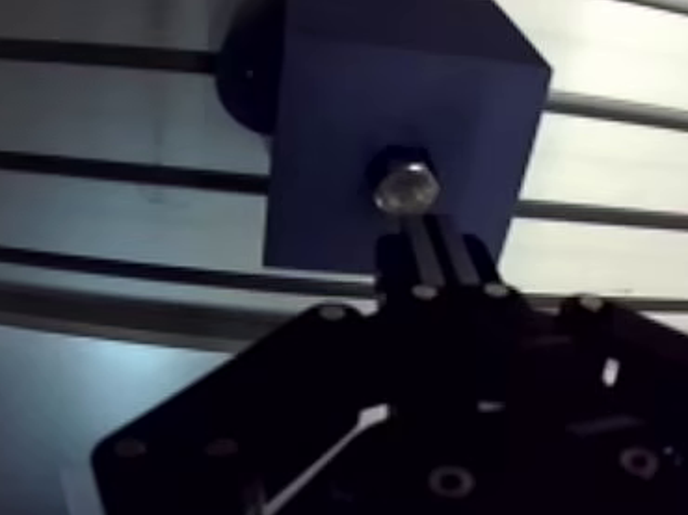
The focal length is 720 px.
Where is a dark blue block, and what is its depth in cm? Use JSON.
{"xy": [415, 71], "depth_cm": 18.8}
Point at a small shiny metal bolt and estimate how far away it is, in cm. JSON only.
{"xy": [408, 190], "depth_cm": 19.7}
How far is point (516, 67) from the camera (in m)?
0.187
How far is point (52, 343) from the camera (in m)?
0.316
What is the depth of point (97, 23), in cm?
25.2
